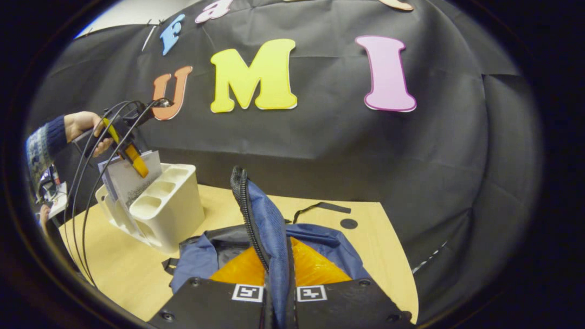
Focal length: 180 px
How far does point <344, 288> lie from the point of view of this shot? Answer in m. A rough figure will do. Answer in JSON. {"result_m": 0.06}
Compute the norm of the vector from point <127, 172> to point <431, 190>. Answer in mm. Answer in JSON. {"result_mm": 906}
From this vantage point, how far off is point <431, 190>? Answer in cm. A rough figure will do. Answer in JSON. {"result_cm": 48}
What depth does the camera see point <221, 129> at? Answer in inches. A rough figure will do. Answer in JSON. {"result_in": 25}
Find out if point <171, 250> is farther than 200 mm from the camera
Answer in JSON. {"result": true}
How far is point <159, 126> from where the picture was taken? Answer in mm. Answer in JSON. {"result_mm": 716}
